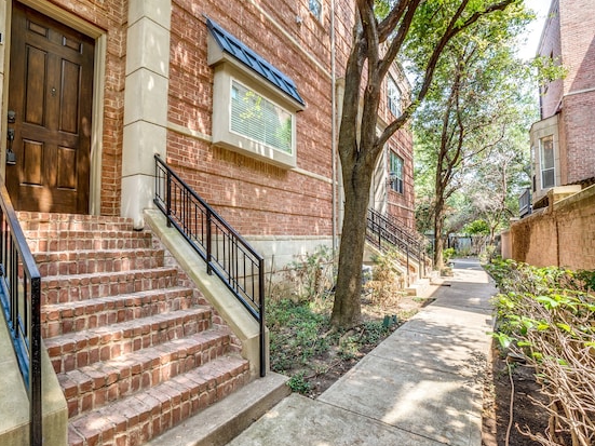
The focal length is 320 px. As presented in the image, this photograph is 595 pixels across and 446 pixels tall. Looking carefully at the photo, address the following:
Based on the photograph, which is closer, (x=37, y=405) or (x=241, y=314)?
(x=37, y=405)

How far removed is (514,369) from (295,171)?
5.23 m

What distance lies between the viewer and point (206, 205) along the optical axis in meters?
3.72

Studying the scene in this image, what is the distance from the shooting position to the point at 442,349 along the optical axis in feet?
14.6

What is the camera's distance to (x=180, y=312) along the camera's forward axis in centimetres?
331

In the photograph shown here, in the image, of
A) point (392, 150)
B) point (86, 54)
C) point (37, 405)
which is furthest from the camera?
point (392, 150)

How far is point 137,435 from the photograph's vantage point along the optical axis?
6.97 ft

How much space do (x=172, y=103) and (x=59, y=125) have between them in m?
1.47

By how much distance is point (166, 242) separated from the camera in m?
3.91

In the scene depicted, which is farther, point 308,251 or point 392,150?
point 392,150

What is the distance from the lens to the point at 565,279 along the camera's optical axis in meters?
3.76

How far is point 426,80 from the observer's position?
18.6 feet

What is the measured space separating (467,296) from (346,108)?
584 centimetres

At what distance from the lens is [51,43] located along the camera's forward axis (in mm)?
3977

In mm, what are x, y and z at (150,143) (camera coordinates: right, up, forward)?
(-1990, 1081, 4280)

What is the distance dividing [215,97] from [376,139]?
2.73 metres

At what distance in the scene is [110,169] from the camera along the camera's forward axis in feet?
14.5

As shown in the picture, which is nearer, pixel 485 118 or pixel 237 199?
pixel 237 199

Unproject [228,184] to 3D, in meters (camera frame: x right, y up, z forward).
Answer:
(-1.20, 0.67, 5.52)

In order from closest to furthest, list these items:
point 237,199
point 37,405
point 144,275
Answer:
1. point 37,405
2. point 144,275
3. point 237,199

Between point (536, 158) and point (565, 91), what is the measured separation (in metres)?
2.95

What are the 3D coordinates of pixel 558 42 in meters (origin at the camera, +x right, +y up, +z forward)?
(10.82, 7.48, 13.52)

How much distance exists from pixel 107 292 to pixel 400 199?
1331cm
